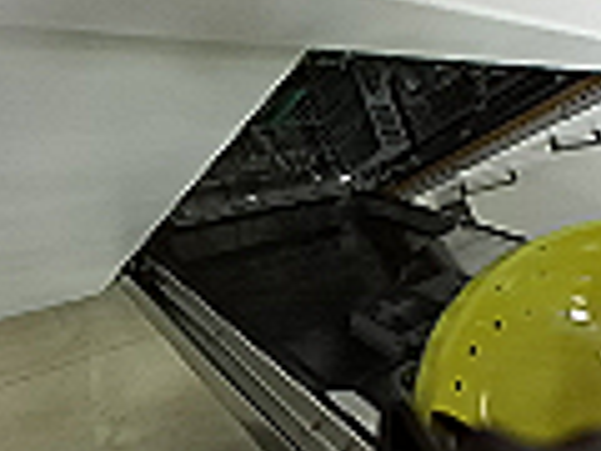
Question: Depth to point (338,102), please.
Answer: 945 mm

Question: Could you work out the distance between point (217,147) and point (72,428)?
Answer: 722 mm

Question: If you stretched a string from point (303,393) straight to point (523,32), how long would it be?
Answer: 315 mm

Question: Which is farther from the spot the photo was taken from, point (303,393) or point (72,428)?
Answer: point (72,428)

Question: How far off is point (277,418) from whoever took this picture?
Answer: 406 mm

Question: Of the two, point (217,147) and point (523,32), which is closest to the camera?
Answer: point (523,32)

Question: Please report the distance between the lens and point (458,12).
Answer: 208 mm

